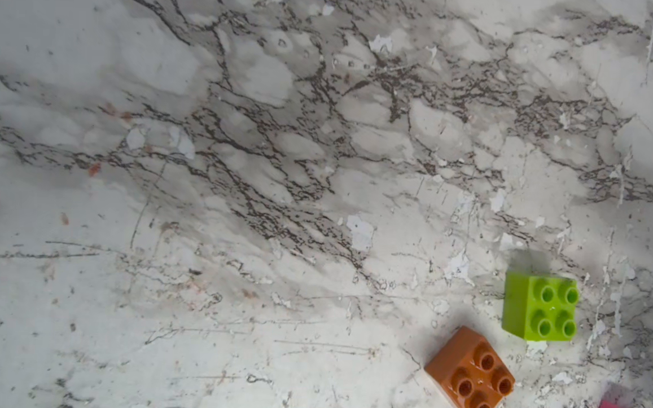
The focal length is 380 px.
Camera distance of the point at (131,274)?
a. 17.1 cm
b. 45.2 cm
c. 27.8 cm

a

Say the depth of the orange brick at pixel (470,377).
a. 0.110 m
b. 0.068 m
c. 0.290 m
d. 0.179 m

d

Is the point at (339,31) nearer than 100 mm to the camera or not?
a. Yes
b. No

b

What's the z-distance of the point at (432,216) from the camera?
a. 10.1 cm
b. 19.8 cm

b

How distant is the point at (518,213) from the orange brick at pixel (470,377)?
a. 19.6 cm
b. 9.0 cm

b

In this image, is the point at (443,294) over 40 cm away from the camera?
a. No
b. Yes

a

